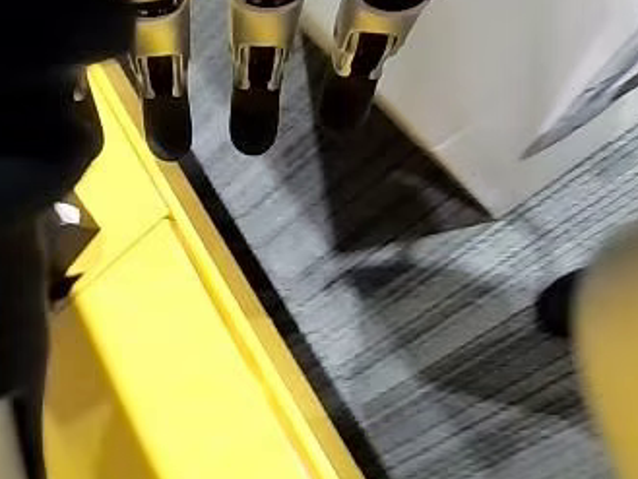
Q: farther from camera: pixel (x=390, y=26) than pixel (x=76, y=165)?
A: yep
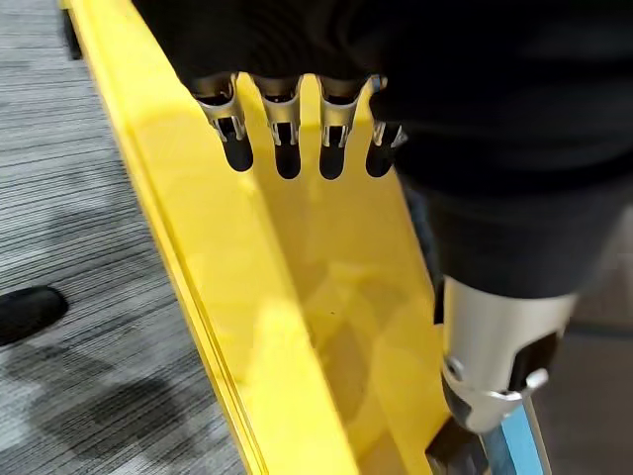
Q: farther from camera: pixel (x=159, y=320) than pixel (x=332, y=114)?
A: yep
